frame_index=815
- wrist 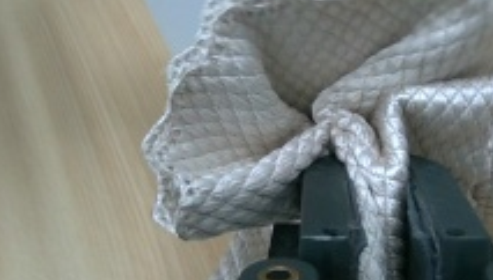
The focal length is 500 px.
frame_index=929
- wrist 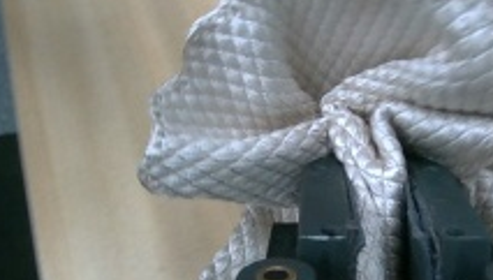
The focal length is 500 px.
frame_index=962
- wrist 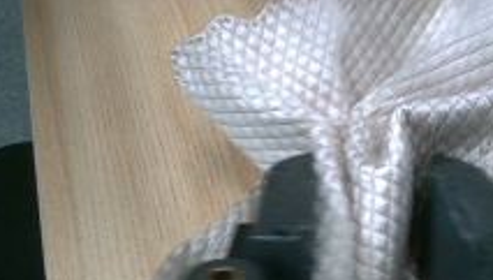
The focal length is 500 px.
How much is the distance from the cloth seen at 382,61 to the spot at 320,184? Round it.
3cm

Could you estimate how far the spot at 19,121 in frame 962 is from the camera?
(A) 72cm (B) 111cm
B

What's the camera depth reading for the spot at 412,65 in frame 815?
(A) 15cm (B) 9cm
B

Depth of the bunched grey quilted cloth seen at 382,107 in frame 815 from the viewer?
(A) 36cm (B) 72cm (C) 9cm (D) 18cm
C

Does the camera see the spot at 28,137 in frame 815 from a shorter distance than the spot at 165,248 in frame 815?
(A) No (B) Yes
A

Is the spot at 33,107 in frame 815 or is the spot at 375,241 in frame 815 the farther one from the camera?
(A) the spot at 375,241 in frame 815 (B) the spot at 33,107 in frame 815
B

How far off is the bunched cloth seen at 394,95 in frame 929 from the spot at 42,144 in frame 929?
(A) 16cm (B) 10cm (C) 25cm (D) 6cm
A

